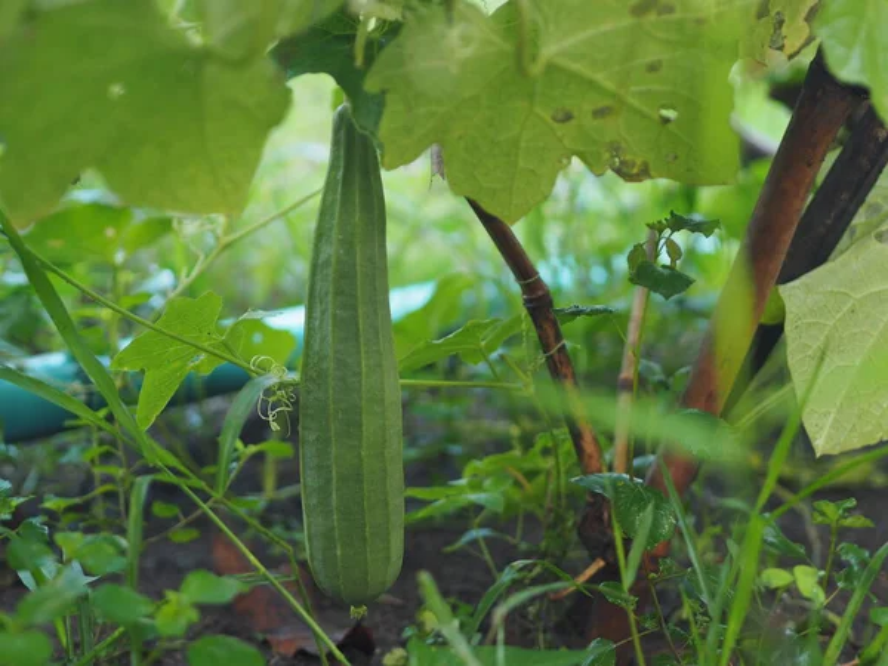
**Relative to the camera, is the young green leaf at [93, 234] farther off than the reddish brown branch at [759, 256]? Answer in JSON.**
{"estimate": true}

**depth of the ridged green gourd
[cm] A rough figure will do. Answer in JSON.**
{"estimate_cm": 86}

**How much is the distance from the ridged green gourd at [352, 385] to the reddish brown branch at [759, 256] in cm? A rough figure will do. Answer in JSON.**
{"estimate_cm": 28}

